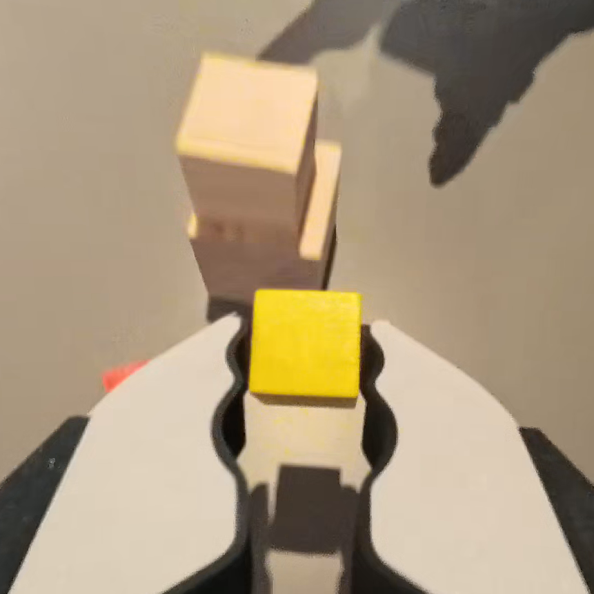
Report the point-to-point distance between pixel [521, 149] and pixel [436, 515]. (Unit: cm) A rough figure will do. Don't use digits.
Answer: twenty-six centimetres
Report the point-to-point distance between pixel [134, 448] and pixel [482, 334]. (Unit: cm) A rough figure will do. Don't use digits.
Answer: nineteen centimetres
Find the depth of pixel [436, 515]. (Unit: cm) A rough figure will do. Don't use digits.
Answer: seven centimetres
Tell me the distance from the viewpoint to pixel [482, 334]. (Unit: cm) A rough figure will do. Don't use digits.
Answer: twenty-five centimetres
distance camera pixel [521, 149]
(Unit: cm) A rough figure will do. Don't use digits.
Answer: twenty-nine centimetres
